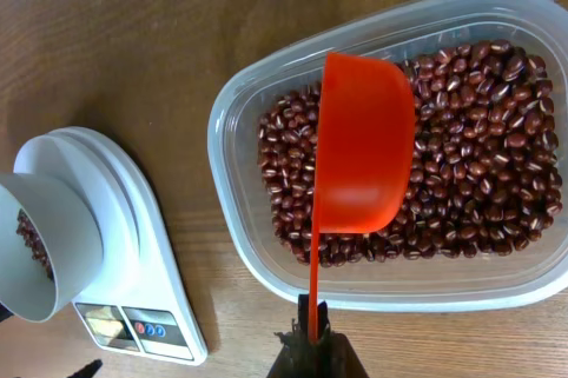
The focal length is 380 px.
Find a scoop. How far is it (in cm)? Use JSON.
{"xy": [365, 130], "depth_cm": 9.6}
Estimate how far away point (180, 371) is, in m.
0.382
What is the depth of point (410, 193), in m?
0.182
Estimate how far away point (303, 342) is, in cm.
8.5
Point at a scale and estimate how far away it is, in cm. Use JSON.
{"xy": [134, 313], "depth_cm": 35.0}
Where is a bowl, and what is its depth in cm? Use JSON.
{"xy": [43, 298], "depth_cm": 31.9}
